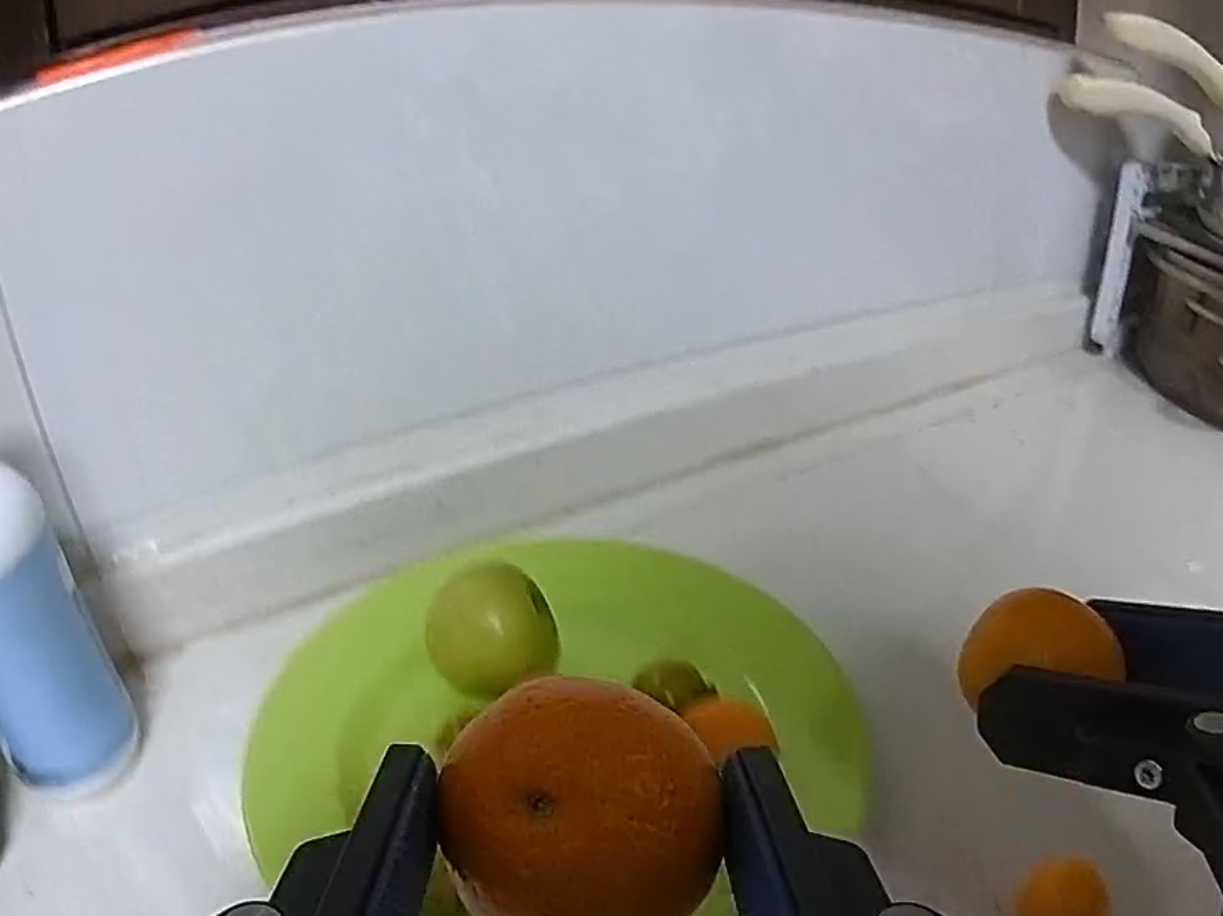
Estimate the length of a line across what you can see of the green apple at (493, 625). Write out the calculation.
Real size ≈ 4.7 cm
Endpoints: (428, 655), (546, 602)
Size in the image = √((546 − 428)² + (655 − 602)²) = 129 px
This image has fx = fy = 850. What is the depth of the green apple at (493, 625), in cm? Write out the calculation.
Depth = focal length × real size ÷ size in the image = 850 × 4.7 ÷ 129 = 31.0 cm
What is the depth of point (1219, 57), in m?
0.488
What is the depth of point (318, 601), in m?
0.380
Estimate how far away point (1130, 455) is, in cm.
46.7
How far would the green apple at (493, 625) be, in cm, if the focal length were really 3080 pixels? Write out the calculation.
Depth = focal length × real size ÷ size in the image = 3080 × 4.7 ÷ 129 = 112.2 cm
